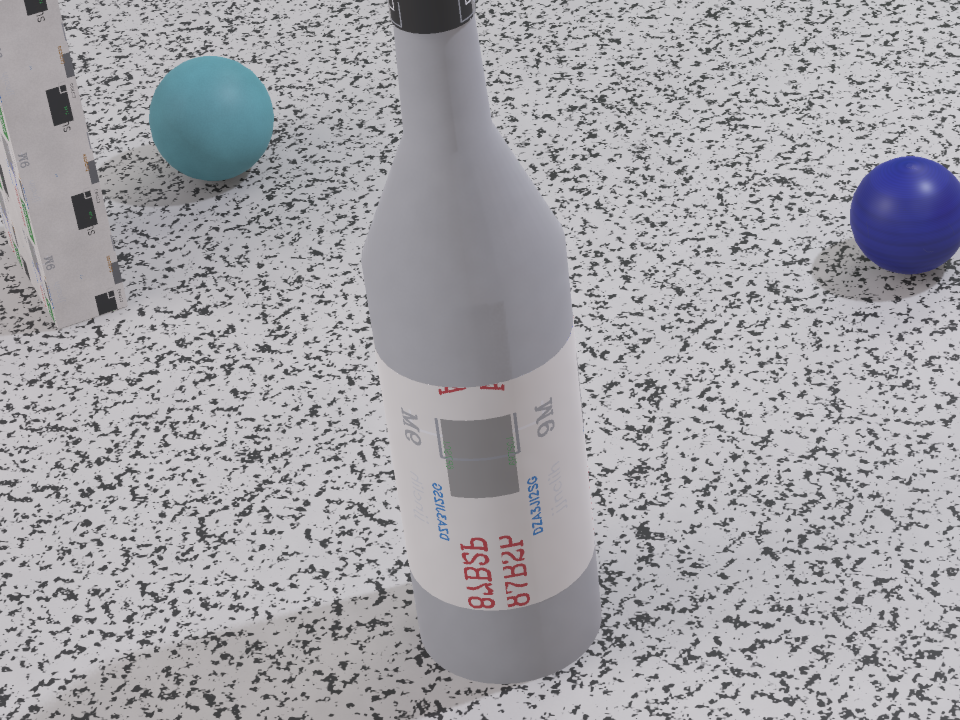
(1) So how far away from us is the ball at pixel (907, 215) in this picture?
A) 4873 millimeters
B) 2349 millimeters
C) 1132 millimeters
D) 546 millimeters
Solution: C)
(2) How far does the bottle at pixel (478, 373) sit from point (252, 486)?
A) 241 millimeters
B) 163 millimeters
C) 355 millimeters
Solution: A)
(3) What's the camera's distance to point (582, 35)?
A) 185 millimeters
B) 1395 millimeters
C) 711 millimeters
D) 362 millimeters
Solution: B)
